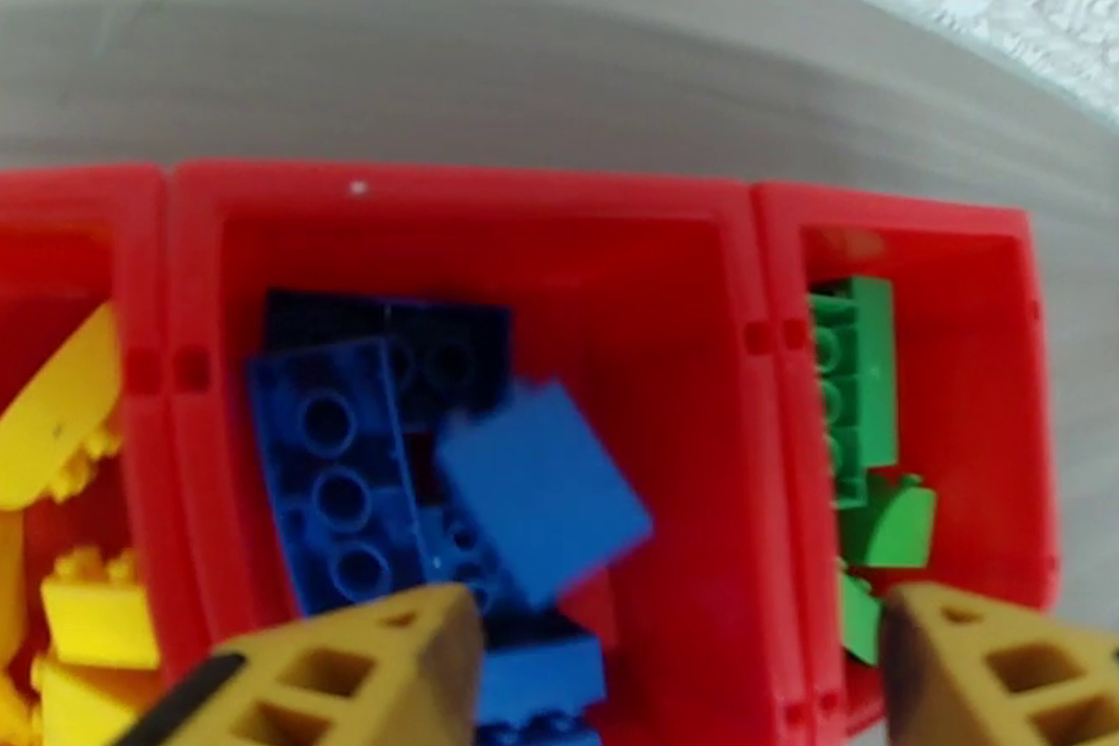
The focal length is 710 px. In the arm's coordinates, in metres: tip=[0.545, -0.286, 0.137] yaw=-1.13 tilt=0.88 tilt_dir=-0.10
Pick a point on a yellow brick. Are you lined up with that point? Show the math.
Yellow brick: pixel (112, 606)
Where the gripper would land if lowered straight down: (537, 575)
Gap right in the picture ≈ -0.096 m
Gap up in the picture ≈ -0.020 m
Picture right, in the arm's axes = (cos(yaw), sin(yaw)) = (cos(-1.13), sin(-1.13)) = (0.427, -0.904)
Picture up, in the arm's axes = (-sin(yaw), cos(yaw)) = (0.904, 0.427)
Move = gap right × picture right + gap up × picture up = -0.096 × (0.427, -0.904) + (-0.020) × (0.904, 0.427) = (-0.059, 0.078) m
New position = tip + move = (0.545, -0.286) + (-0.059, 0.078) = (0.486, -0.208) m
Distance to move = √((-0.059)² + 0.078²) = 0.098 m
Lined up (within 0.02 m)? 0.098 ≥ 0.02, so no
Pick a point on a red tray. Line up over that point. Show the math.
Red tray: pixel (992, 538)
Where the gripper would land if lowered straight down: (537, 575)
Gap right in the picture ≈ 0.167 m
Gap up in the picture ≈ -0.009 m (as if seen from straight overhead; perspective puts the point's pixel above the landing spot)
Picture right, in the arm's axes = (cos(yaw), sin(yaw)) = (cos(-1.13), sin(-1.13)) = (0.427, -0.904)
Picture up, in the arm's axes = (-sin(yaw), cos(yaw)) = (0.904, 0.427)
Move = gap right × picture right + gap up × picture up = 0.167 × (0.427, -0.904) + (-0.009) × (0.904, 0.427) = (0.063, -0.155) m
New position = tip + move = (0.545, -0.286) + (0.063, -0.155) = (0.608, -0.441) m
Distance to move = √(0.063² + (-0.155)²) = 0.167 m
Lined up before the move (within 0.02 m)? 0.167 ≥ 0.02, so no
